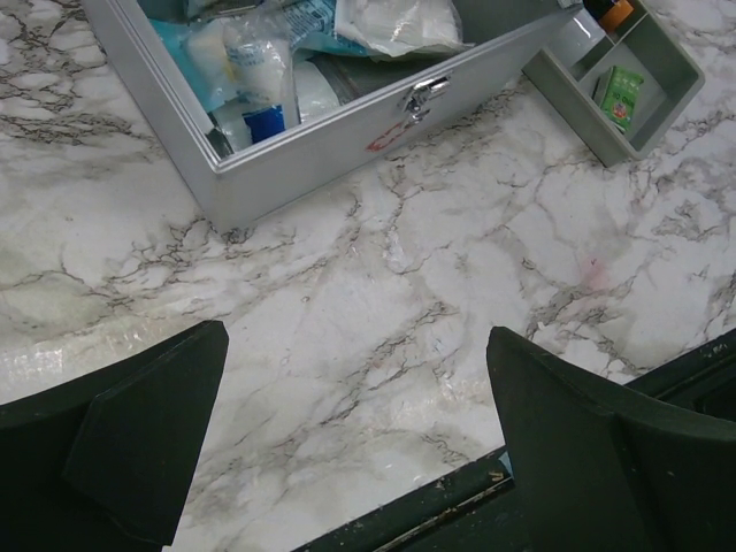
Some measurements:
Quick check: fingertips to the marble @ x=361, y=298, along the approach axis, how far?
4.6 in
